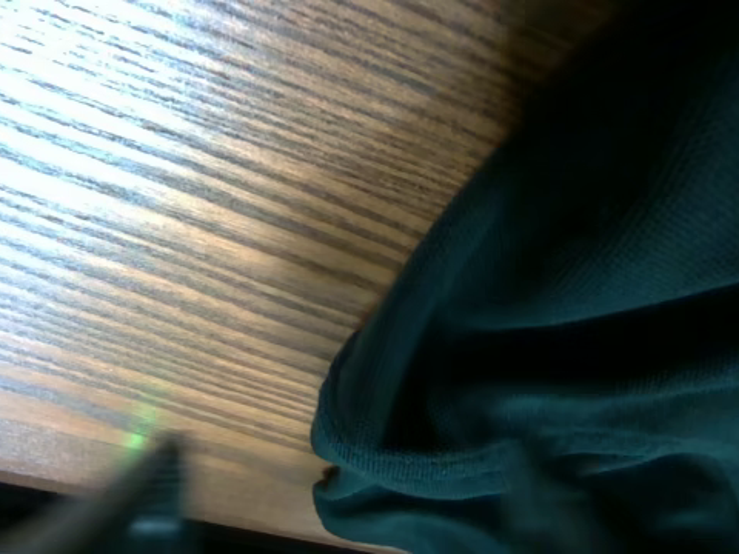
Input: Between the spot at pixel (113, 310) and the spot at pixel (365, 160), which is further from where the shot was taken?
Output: spot at pixel (113, 310)
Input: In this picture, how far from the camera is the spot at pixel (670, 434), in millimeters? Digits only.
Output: 127
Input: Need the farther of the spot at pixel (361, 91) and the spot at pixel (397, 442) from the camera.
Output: spot at pixel (397, 442)
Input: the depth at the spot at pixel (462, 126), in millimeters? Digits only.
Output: 79
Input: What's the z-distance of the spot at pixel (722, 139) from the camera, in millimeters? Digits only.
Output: 63
